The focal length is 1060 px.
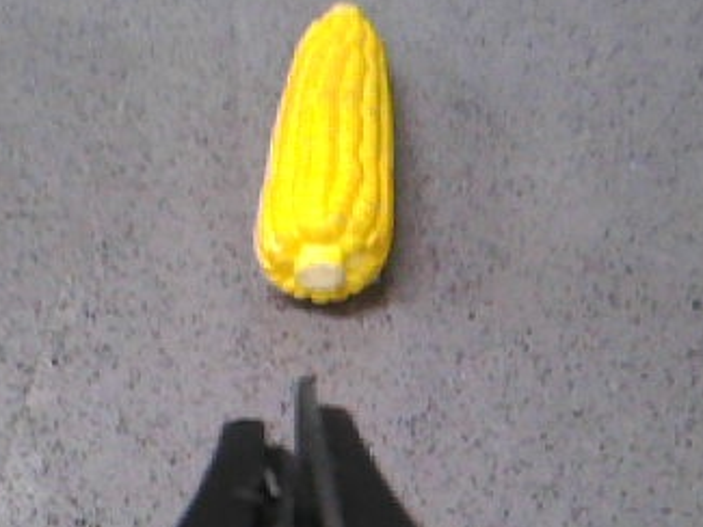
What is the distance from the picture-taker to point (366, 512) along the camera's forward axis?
9.2 cm

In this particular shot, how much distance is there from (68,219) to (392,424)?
0.162 metres

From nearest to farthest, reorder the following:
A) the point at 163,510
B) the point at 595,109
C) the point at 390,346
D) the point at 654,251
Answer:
the point at 163,510
the point at 390,346
the point at 654,251
the point at 595,109

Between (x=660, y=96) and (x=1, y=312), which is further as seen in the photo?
(x=660, y=96)

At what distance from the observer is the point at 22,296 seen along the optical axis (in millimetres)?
399

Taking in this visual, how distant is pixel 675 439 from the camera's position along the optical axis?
1.204 feet

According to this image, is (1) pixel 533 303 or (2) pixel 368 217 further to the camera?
(1) pixel 533 303

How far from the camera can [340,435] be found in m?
0.109

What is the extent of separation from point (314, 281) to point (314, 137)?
6.1 cm

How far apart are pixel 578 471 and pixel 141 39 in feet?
1.002

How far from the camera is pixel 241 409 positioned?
36.7 centimetres

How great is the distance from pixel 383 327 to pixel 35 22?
26.8 centimetres

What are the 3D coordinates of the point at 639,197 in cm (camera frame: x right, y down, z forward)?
(11.8, -2.8, 45.2)

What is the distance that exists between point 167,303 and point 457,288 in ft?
0.362

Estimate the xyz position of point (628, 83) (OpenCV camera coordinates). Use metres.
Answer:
(0.129, -0.085, 0.509)

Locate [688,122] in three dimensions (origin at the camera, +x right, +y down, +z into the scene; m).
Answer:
(0.150, -0.064, 0.489)

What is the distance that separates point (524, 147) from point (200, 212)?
0.146 metres

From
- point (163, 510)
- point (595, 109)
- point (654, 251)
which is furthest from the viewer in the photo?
point (595, 109)

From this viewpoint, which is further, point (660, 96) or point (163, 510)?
point (660, 96)

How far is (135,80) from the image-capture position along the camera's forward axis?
50.0 cm

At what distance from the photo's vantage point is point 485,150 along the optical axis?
1.546ft

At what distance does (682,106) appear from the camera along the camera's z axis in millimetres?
498

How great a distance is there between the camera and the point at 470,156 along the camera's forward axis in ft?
1.537
